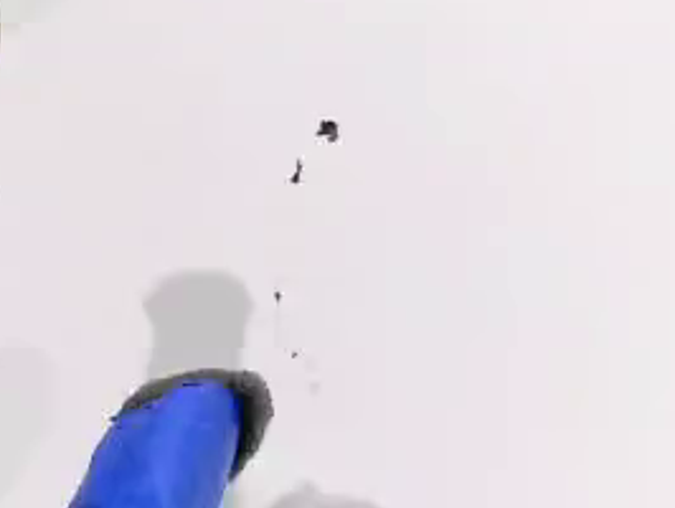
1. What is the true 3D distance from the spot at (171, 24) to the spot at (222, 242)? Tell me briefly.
Estimated: 4.3 cm.
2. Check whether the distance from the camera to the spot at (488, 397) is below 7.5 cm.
No
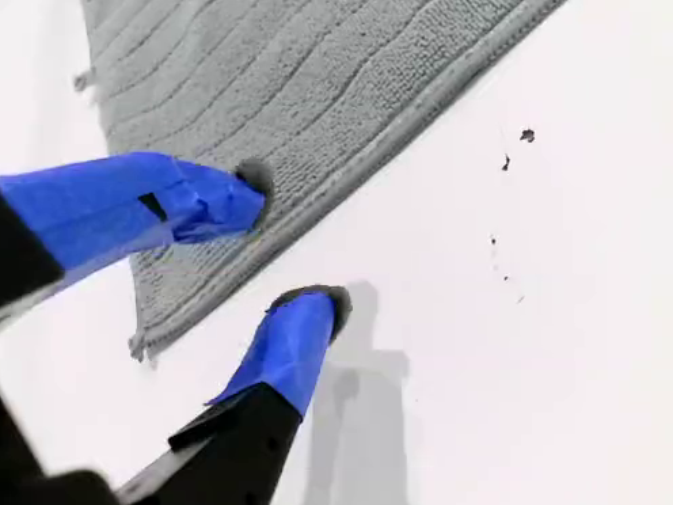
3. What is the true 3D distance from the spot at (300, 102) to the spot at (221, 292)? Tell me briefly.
Estimated: 6.4 cm.
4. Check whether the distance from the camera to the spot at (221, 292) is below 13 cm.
No
